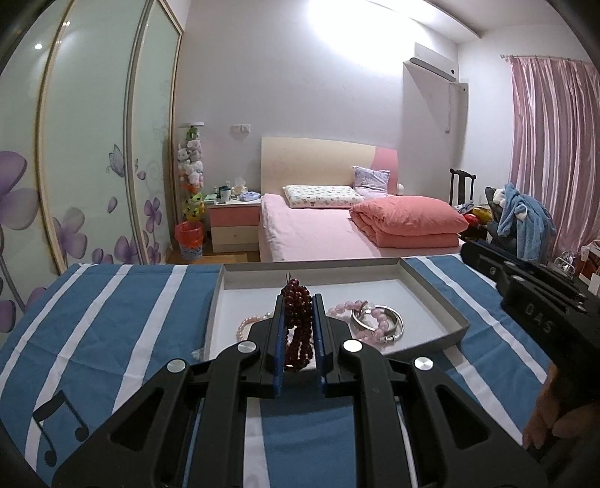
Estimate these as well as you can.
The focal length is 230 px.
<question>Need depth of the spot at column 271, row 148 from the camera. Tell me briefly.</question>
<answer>The camera sees the spot at column 271, row 148 at a depth of 2.02 m.</answer>
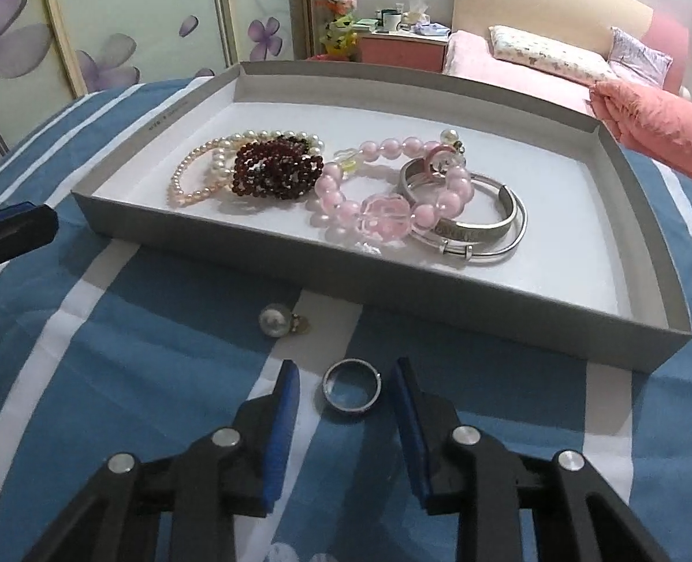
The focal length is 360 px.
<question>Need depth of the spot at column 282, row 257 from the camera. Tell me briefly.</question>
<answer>The camera sees the spot at column 282, row 257 at a depth of 0.14 m.</answer>
